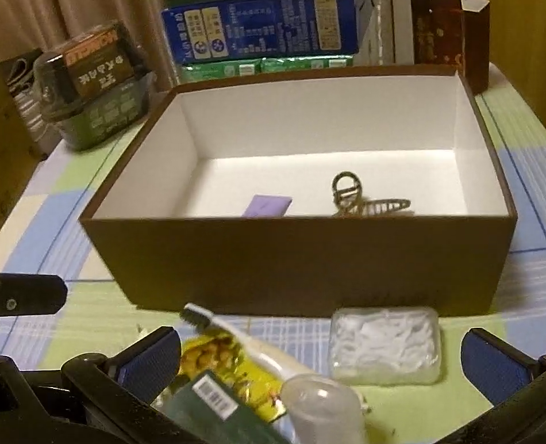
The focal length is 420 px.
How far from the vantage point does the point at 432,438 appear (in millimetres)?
269

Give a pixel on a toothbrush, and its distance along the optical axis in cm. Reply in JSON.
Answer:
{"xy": [242, 337], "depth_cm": 35.0}

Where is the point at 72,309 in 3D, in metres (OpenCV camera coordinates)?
(-0.225, 0.096, 0.436)

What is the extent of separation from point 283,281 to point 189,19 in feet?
1.406

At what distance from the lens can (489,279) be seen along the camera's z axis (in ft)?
0.991

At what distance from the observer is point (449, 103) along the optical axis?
18.04 inches

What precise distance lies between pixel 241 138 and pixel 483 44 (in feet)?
1.250

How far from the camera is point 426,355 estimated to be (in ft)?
0.980

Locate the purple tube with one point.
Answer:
[269, 206]

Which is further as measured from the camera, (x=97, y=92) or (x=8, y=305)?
(x=97, y=92)

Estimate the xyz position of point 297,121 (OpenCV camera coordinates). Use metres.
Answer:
(0.029, -0.124, 0.519)

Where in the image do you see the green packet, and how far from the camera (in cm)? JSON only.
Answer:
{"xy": [219, 412], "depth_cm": 27.7}

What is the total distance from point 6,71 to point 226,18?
1.251 meters

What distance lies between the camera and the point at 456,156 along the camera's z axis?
49.4 cm

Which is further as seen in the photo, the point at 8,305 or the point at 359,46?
the point at 359,46

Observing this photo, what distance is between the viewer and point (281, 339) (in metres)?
0.366

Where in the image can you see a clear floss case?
(384, 344)

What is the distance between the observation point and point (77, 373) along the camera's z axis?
0.083 metres

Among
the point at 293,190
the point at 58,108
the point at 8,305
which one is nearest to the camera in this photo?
the point at 8,305

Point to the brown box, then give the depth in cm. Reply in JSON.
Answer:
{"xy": [300, 256], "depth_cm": 31.9}

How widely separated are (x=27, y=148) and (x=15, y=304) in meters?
1.500

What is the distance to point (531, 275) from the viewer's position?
352 millimetres
